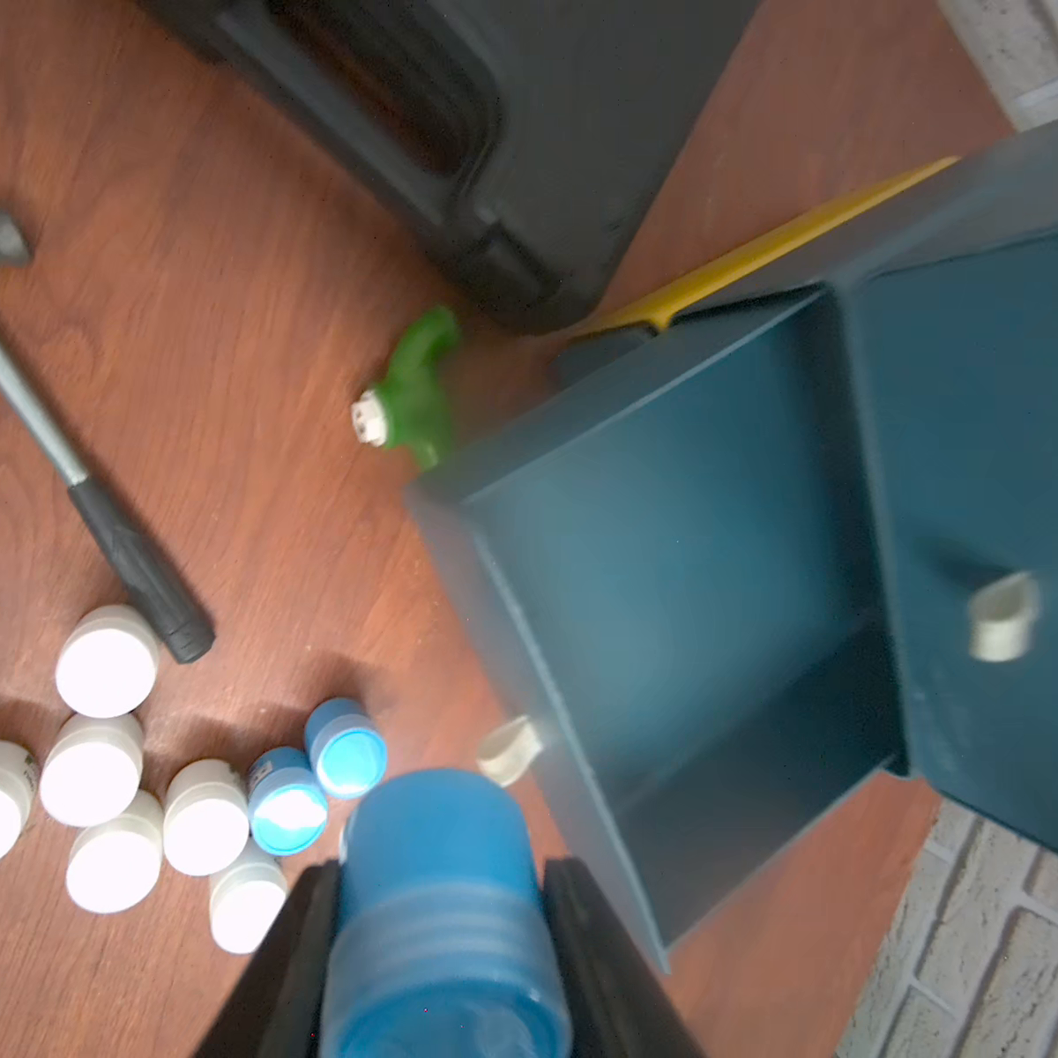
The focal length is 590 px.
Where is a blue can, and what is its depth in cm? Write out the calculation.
Pixel: (345, 743)
Opposite edges: (313, 766), (376, 729)
Span in the image = √((376 - 313)² + (766 - 729)²) = 73 px
Real span ≈ 3.1 cm
Distance from the camera = focal length × real span / span in the image = 590 × 3.1 / 73 = 25.1 cm
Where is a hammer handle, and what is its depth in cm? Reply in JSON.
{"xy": [162, 600], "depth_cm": 24.8}
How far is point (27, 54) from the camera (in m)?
0.212
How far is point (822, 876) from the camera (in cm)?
48.7
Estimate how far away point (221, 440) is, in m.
0.257
